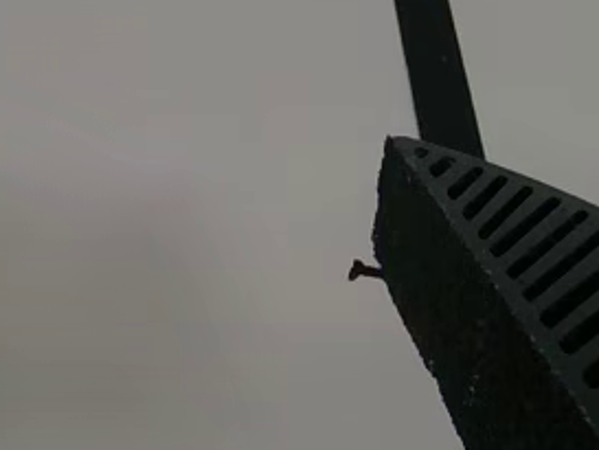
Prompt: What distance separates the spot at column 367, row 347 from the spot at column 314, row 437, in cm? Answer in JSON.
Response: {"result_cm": 3.7}

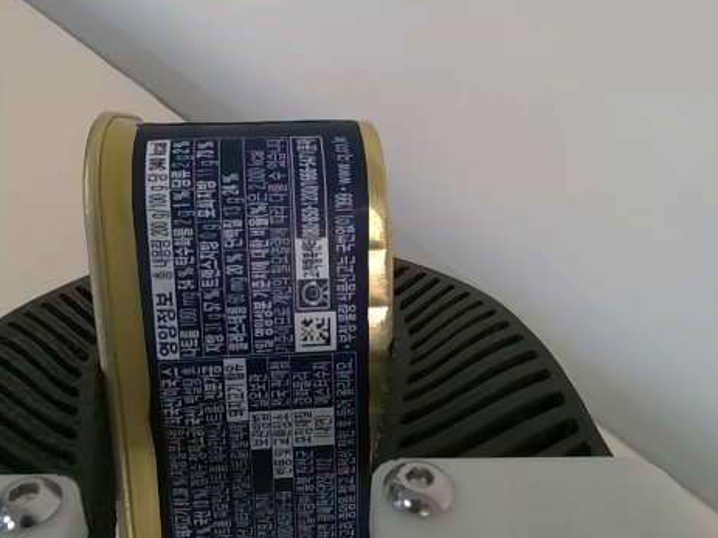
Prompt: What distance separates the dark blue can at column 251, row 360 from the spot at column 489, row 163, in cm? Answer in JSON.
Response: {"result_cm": 30.6}

